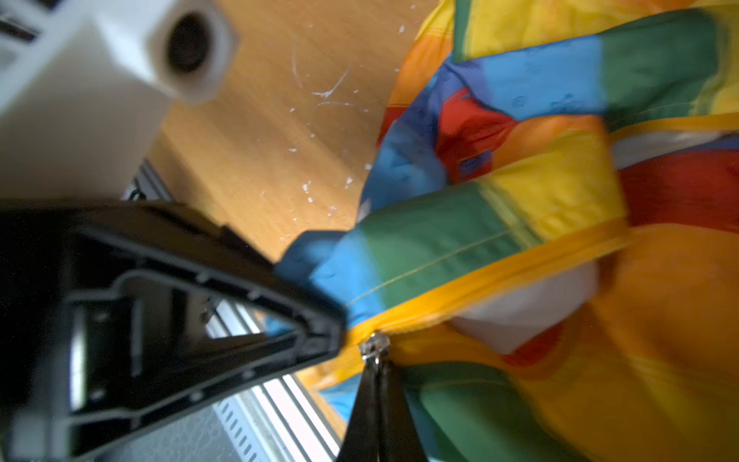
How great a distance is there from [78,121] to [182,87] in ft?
0.095

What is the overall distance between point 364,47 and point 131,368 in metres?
0.305

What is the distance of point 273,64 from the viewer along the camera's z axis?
33.2cm

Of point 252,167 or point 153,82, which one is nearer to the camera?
point 153,82

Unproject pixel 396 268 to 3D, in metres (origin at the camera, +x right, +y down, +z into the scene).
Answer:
(0.007, 0.012, 0.086)

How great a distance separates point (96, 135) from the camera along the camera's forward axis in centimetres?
8.2

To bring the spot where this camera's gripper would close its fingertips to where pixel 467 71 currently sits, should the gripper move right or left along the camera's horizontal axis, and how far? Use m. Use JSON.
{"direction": "right", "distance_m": 0.062}

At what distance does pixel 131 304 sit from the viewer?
77 millimetres

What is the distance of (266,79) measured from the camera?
337mm

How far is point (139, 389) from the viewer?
80mm

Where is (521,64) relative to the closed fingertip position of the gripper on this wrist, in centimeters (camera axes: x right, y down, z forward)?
(9.2, -14.7, 6.9)

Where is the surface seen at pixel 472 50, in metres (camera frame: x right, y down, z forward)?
(0.073, -0.127, 0.197)

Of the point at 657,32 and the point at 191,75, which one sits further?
the point at 657,32

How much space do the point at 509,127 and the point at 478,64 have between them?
0.045 meters

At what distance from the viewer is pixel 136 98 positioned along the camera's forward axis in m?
0.085

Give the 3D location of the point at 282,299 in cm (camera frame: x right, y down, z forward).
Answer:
(-3.0, 2.1, 8.3)

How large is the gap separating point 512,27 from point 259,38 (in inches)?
12.41

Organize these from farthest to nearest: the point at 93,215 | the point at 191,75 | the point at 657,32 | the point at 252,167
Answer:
the point at 252,167 → the point at 657,32 → the point at 191,75 → the point at 93,215

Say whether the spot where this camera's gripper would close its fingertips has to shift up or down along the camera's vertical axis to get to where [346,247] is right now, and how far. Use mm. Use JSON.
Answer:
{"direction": "up", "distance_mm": 44}

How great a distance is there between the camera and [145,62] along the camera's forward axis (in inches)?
2.90

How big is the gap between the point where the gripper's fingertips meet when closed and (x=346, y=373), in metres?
0.013

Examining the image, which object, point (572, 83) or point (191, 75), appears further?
point (572, 83)

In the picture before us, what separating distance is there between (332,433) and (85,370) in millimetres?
270

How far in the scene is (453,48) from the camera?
206 millimetres

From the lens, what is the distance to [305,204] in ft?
0.991

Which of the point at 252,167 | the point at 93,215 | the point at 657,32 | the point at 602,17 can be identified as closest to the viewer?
the point at 93,215

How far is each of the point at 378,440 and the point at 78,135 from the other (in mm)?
119
